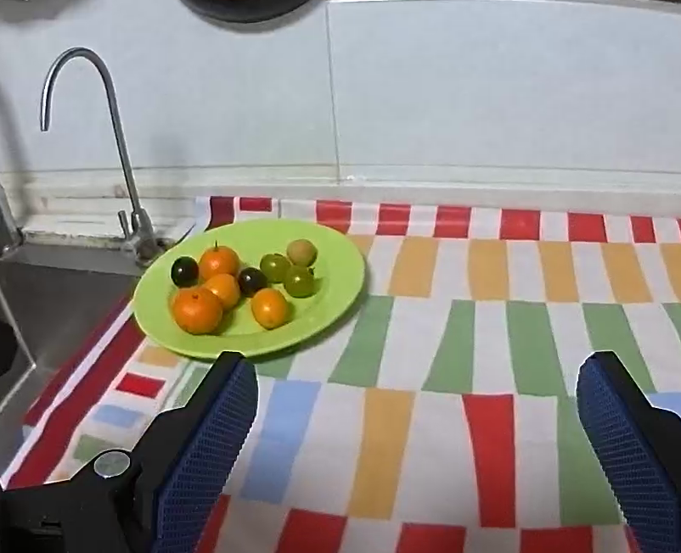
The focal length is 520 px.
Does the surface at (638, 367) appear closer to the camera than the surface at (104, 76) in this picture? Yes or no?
Yes.
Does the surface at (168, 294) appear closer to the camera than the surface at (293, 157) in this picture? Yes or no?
Yes.
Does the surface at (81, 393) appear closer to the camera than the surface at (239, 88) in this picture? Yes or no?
Yes.
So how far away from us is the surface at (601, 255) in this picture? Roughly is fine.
About 0.48m.
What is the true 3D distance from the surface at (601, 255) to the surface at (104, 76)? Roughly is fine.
About 0.54m.
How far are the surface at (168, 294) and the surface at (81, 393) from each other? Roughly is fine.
About 0.13m.
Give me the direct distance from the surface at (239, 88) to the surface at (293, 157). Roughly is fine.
About 0.10m.
